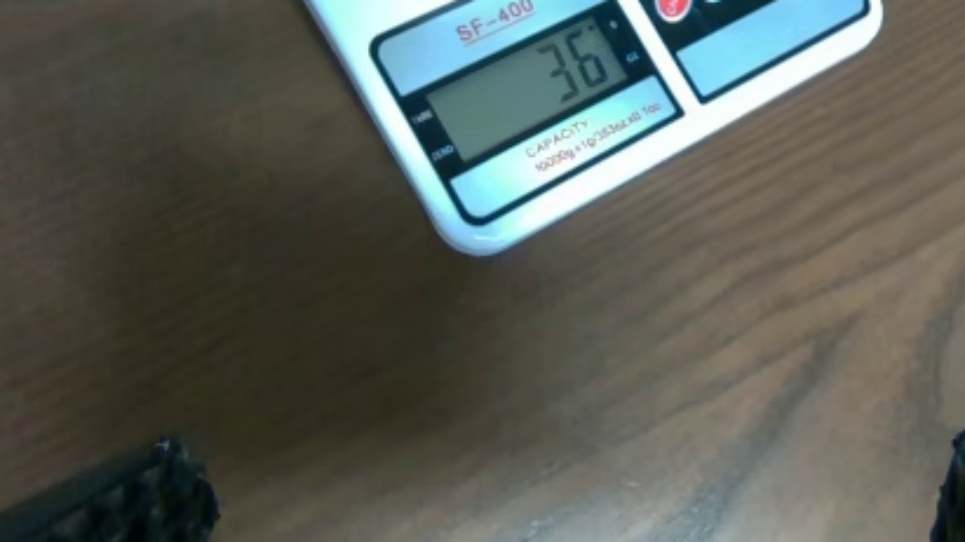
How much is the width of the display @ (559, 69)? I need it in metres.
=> 0.021 m
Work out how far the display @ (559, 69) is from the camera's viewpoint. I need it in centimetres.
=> 20.4 cm
